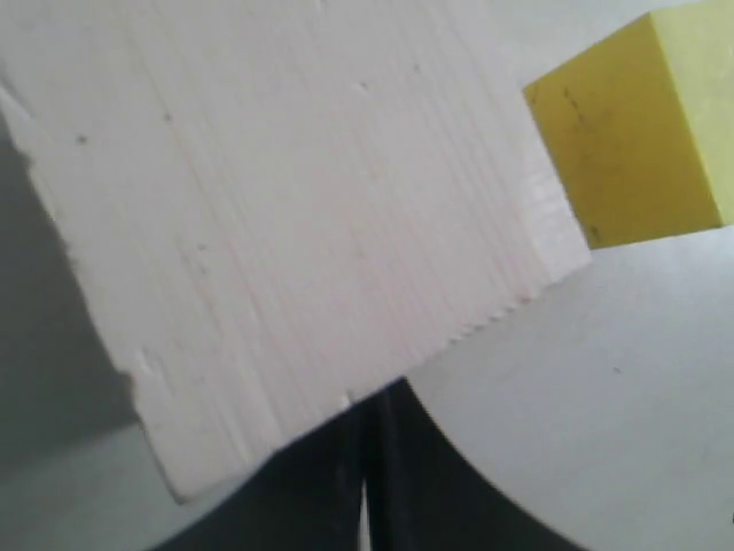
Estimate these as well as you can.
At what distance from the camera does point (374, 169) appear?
Looks like 82 mm.
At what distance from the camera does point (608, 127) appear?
Looks like 169 mm.
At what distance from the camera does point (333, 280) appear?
Looks like 78 mm.
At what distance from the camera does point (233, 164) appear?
Looks like 74 mm.
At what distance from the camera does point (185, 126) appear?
Looks like 72 mm.
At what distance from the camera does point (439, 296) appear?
Looks like 84 mm.
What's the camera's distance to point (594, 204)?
Close to 182 mm.
